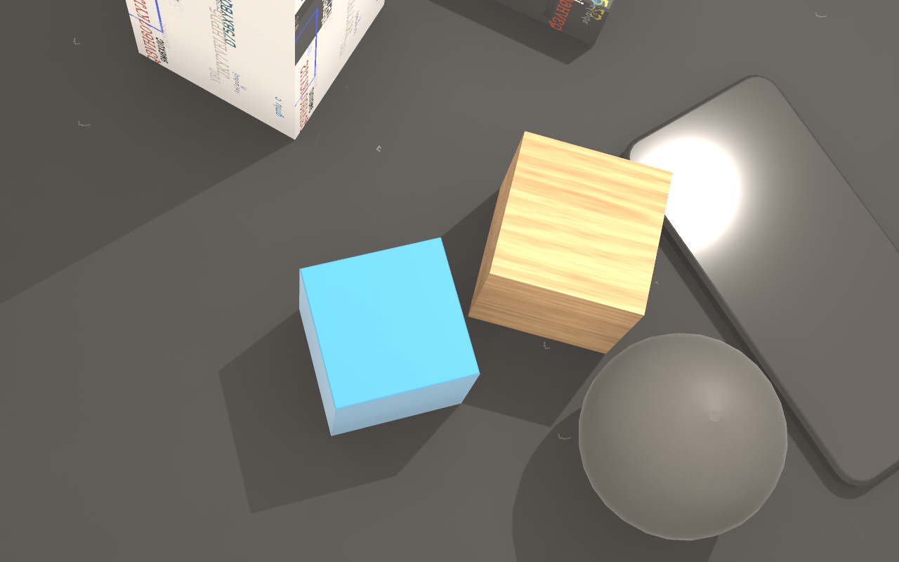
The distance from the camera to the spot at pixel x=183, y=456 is 0.411 m.
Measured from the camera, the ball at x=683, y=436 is 0.366 m away.
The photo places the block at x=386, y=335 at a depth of 0.383 m.
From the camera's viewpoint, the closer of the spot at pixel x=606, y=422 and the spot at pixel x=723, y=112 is the spot at pixel x=606, y=422.
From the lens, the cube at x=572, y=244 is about 0.395 m away.
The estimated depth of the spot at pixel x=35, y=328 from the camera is 0.417 m.
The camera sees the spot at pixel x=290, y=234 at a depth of 0.438 m.
